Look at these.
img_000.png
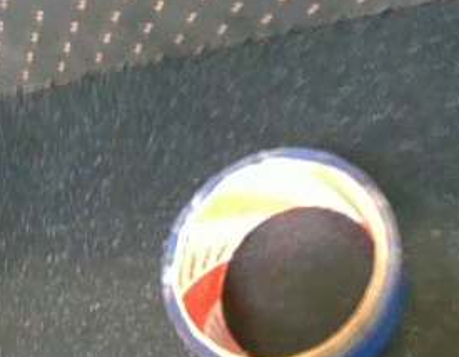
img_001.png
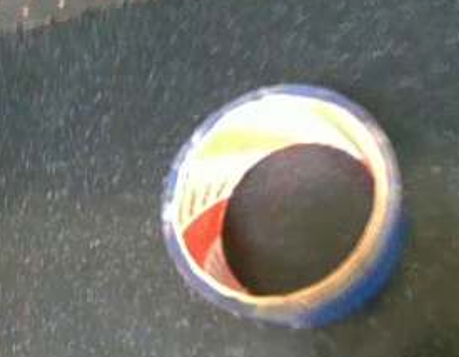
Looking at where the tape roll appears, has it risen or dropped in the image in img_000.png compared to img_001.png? dropped
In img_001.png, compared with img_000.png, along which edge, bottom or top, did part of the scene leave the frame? top
